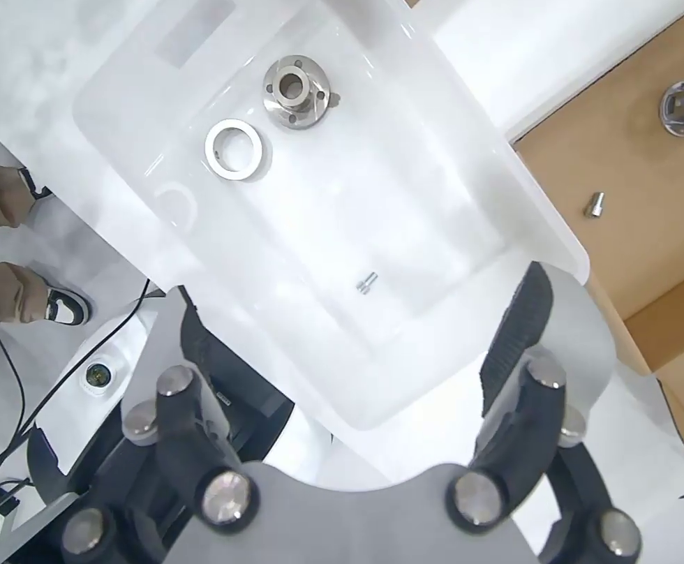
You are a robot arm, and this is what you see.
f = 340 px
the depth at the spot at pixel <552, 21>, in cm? About 23.2 centimetres
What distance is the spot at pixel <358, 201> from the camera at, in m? About 0.302 metres
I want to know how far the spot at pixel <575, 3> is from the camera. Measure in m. About 0.225 metres
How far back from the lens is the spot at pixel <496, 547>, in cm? About 5.4 centimetres
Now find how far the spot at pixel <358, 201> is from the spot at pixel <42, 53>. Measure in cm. About 31.8 centimetres
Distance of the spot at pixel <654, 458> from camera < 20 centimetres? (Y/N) N
